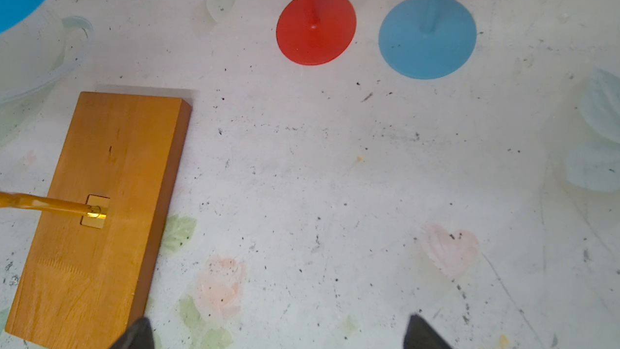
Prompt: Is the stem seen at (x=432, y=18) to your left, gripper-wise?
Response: No

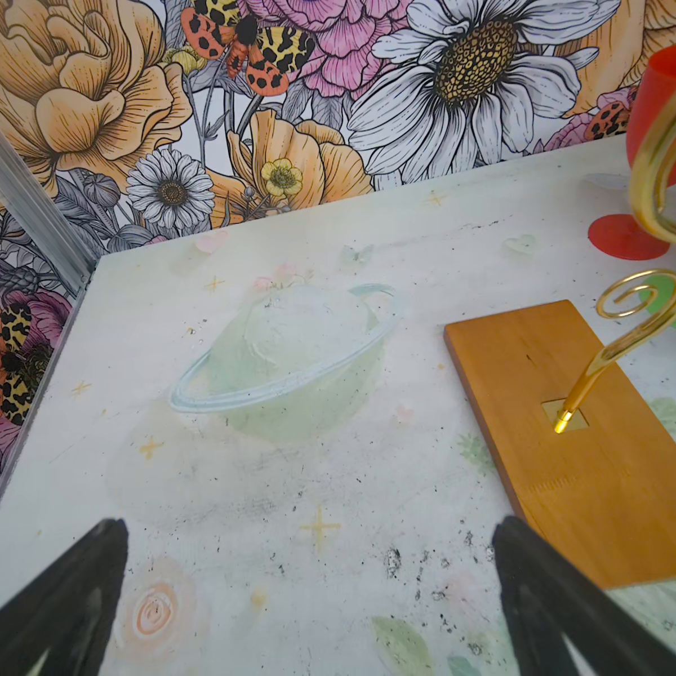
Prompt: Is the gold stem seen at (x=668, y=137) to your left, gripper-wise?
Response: No

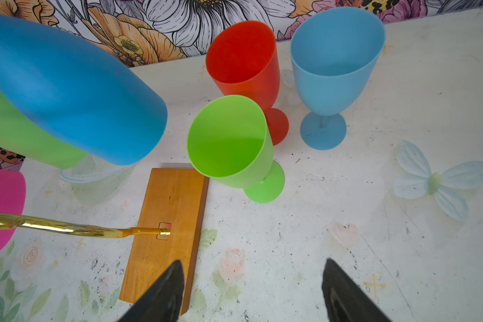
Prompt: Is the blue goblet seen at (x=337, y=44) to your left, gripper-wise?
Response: No

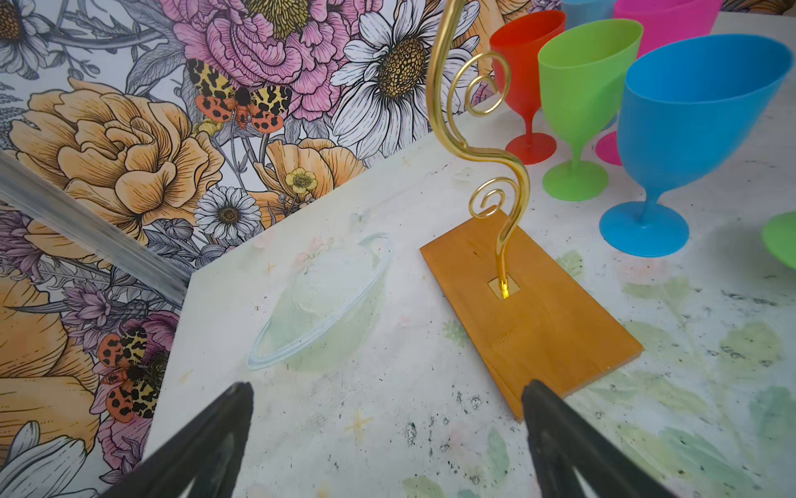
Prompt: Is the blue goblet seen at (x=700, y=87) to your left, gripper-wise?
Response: No

